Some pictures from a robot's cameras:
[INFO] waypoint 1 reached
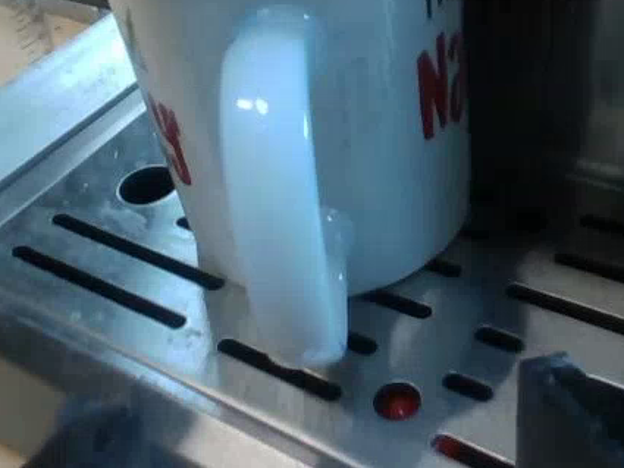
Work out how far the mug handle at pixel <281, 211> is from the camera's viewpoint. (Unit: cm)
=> 15.4
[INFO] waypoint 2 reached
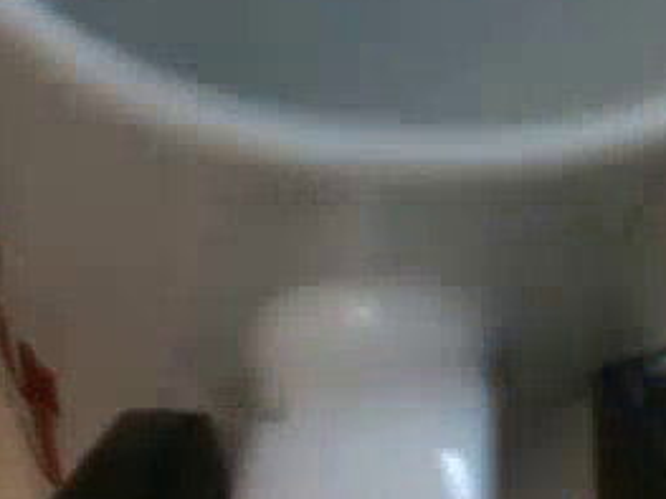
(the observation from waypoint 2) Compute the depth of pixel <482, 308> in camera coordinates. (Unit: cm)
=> 11.1
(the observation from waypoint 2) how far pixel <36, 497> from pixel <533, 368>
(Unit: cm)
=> 9.3
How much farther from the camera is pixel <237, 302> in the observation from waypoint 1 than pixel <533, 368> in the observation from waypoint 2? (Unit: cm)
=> 11.5
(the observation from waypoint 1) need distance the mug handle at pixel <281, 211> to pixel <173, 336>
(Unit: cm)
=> 8.5
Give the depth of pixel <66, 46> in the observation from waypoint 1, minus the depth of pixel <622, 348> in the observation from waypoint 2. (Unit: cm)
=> 24.7
